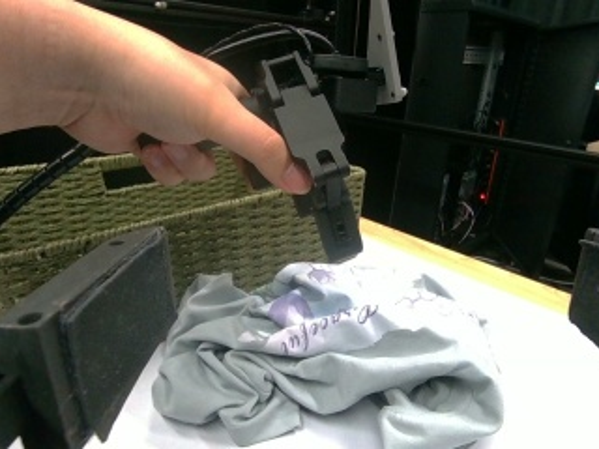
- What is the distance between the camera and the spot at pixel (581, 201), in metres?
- 1.727 m
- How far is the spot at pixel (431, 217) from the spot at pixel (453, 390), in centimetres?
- 147.1 cm
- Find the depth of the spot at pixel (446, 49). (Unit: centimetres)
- 139.3 cm
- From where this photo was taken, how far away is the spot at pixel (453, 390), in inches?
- 10.0 in
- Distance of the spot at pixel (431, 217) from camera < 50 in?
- nope
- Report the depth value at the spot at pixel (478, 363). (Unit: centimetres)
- 24.2 cm
